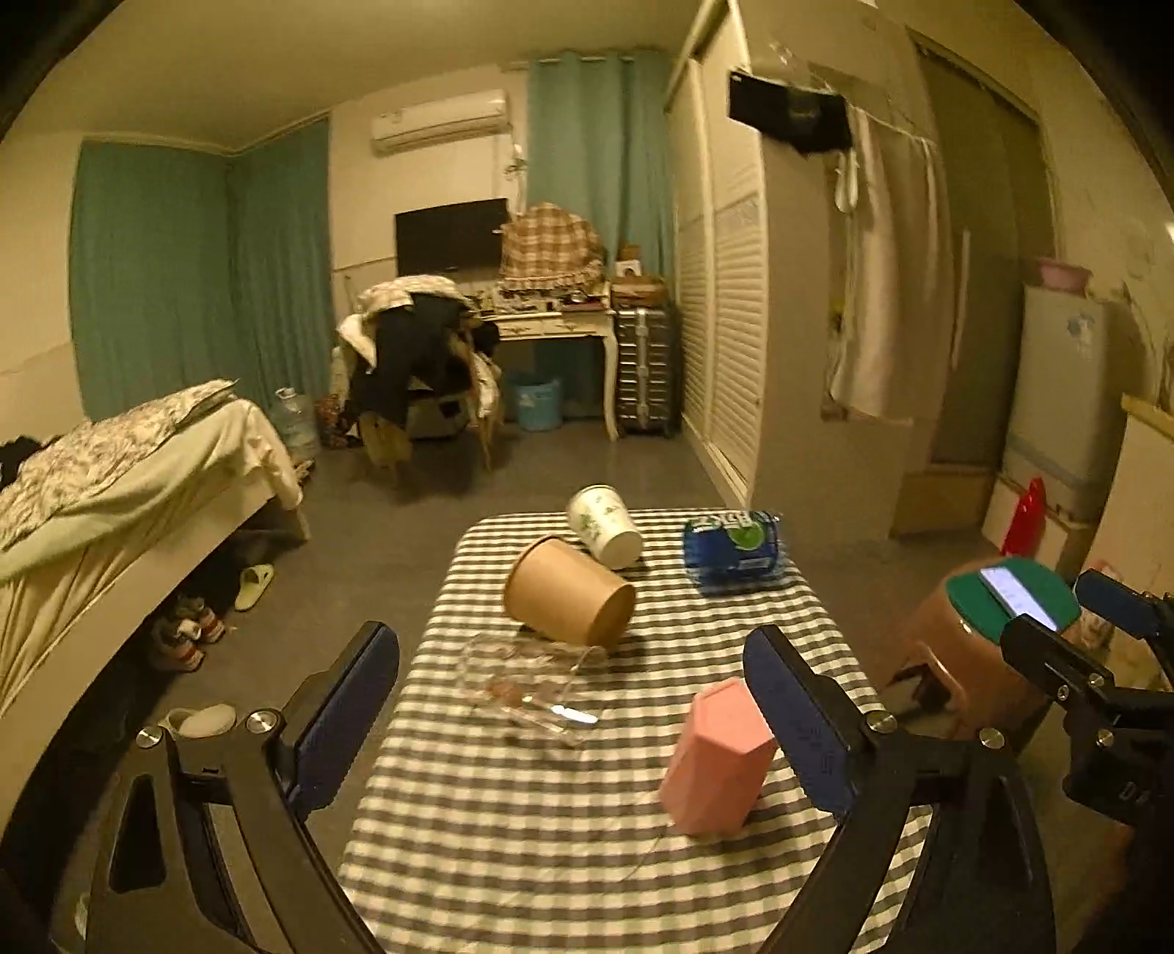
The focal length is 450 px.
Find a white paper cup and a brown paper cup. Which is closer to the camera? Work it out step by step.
White paper cup: at (596, 514), depth ≈ 50.4 cm
Brown paper cup: at (569, 597), depth ≈ 35.7 cm
Depths: 35.7 < 50.4
Closer: brown paper cup
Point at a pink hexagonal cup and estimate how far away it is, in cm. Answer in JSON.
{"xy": [723, 753], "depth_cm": 19.1}
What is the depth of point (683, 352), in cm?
244.0
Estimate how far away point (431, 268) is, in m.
2.48
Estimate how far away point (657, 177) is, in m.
2.17
